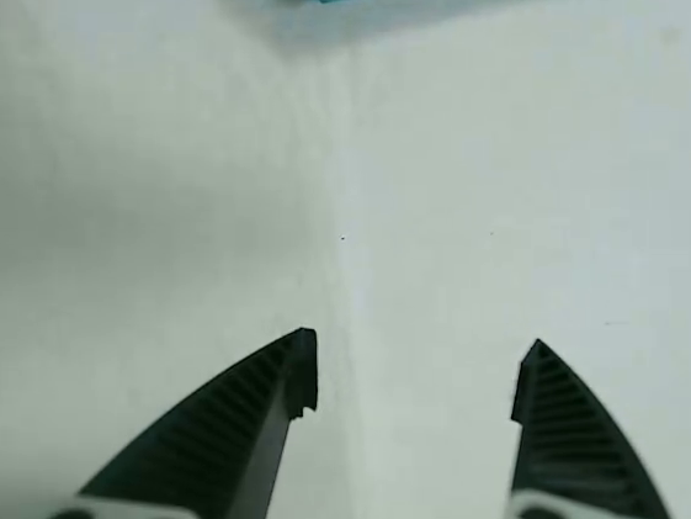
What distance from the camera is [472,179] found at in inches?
8.05

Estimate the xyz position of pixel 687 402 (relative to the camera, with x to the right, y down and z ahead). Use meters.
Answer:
(0.136, 0.057, 0.221)

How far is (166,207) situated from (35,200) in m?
0.045

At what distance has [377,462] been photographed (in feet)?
0.709

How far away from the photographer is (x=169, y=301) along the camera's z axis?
203 mm

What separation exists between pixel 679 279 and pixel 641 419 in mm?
57

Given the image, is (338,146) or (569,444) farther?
(338,146)

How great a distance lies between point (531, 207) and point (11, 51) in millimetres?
190

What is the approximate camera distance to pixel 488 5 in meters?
0.197

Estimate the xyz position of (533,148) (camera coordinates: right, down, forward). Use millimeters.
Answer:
(69, -41, 204)

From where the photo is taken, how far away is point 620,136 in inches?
8.09

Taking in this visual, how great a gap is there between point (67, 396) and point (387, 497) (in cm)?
12.8

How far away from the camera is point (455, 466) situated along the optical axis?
21.8cm

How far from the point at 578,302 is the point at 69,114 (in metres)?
0.197

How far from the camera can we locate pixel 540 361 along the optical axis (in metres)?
0.117

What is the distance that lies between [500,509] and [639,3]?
197 mm

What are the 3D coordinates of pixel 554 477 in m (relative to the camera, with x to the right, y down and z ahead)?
(0.032, 0.033, 0.085)

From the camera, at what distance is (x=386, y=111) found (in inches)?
7.85

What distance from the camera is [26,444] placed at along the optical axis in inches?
8.15

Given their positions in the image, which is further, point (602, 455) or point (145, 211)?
point (145, 211)

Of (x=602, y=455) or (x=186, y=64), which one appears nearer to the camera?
(x=602, y=455)
